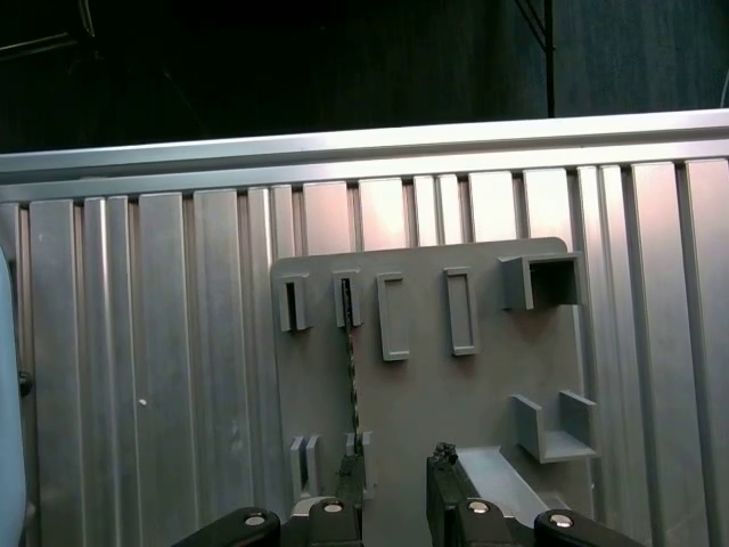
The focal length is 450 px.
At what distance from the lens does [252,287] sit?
32.0 centimetres

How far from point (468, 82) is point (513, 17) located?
0.737 feet

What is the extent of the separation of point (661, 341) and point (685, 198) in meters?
0.107

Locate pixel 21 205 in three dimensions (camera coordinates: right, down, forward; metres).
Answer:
(-0.247, -0.053, 0.323)

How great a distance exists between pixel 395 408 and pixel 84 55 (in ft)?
4.425

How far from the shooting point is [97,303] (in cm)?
31.8

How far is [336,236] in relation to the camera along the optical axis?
0.322 meters

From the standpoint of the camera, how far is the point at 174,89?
1.183 metres

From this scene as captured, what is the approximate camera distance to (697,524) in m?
0.316

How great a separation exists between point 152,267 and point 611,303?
0.330m

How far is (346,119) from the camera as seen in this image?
3.890 feet

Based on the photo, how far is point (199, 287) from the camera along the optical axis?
1.049 feet

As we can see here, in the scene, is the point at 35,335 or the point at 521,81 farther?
the point at 521,81

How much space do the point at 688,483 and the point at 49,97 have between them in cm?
150.5

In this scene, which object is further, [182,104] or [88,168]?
[182,104]

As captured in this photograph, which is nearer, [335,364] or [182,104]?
[335,364]

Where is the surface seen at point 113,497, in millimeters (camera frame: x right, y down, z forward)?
(-175, 153, 313)

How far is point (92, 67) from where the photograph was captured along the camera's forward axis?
3.890 ft

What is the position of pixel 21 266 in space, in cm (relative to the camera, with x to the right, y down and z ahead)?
(-24.4, -1.0, 31.8)

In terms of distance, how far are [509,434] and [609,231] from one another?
0.162m

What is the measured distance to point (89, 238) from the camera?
321mm
